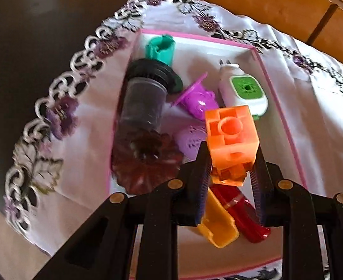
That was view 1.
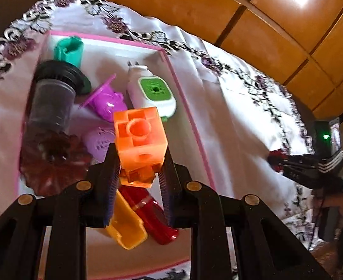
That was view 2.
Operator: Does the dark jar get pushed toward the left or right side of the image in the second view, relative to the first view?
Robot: left
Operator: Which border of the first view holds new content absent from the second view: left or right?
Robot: left
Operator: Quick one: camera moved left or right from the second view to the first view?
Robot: left
